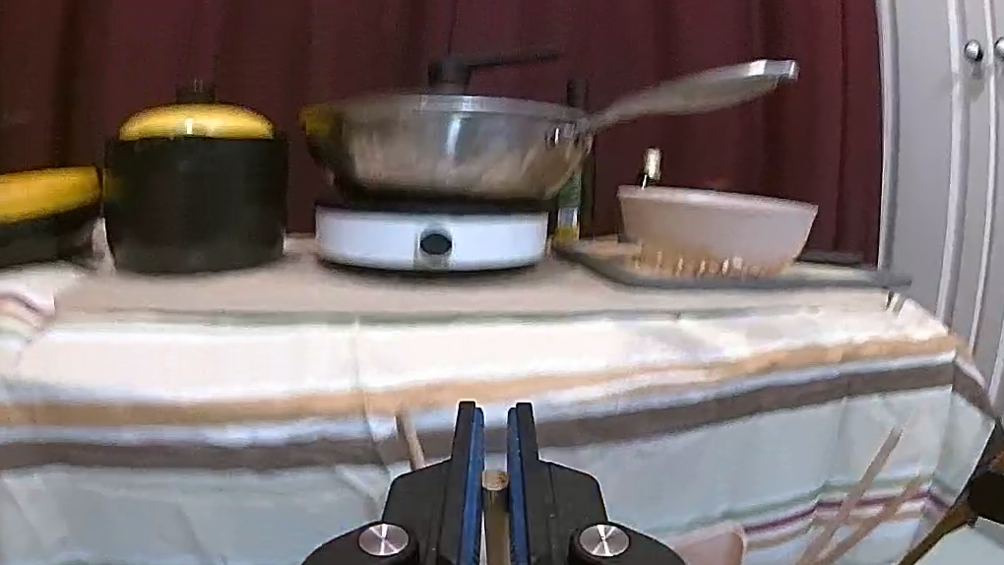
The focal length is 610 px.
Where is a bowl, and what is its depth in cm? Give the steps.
Location: (760, 234)
Opposite edges: (711, 262), (719, 191)
Size in pixels = √((719 − 711)² + (262 − 191)²) = 71 px
Physical size ≈ 7.1 cm
Distance from the camera = focal length × physical size ÷ size in pixels = 610 × 7.1 ÷ 71 = 61.0 cm
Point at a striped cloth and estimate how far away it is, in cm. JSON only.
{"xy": [28, 461], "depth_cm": 37.9}
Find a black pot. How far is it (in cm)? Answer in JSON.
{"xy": [197, 176], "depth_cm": 54.1}
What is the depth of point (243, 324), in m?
0.48
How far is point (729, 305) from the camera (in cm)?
56.7
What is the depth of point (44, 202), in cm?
50.9
